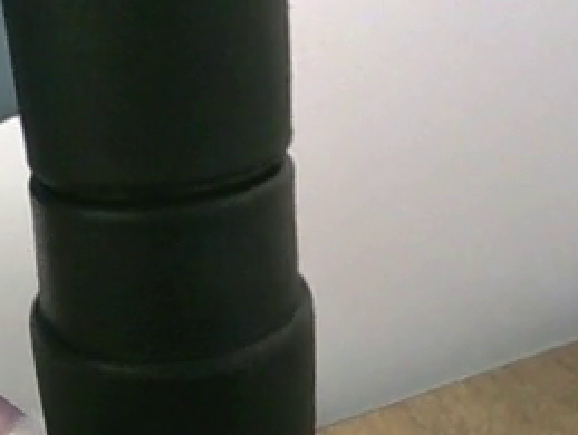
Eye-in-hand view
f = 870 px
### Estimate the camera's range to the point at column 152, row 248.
7 centimeters

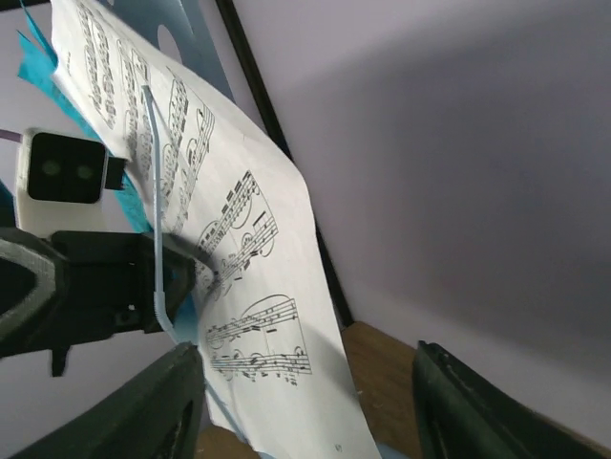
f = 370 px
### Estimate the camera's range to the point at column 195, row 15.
12 centimeters

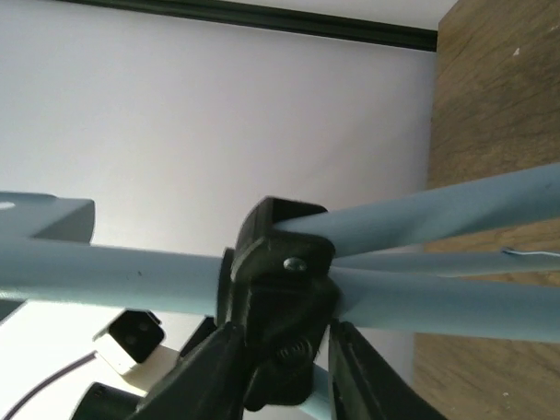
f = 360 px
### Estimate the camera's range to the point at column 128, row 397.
33 centimeters

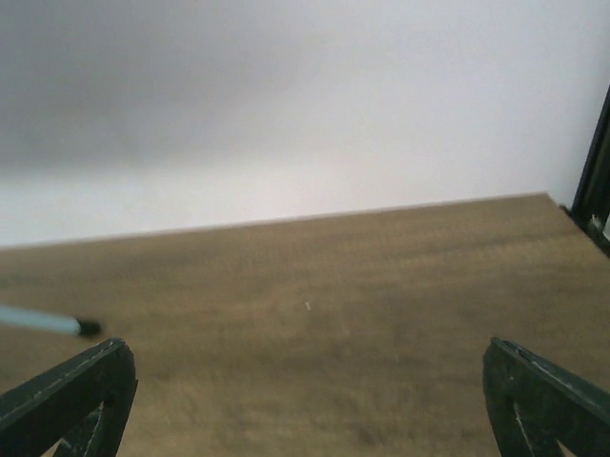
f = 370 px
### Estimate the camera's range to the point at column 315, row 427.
28 centimeters

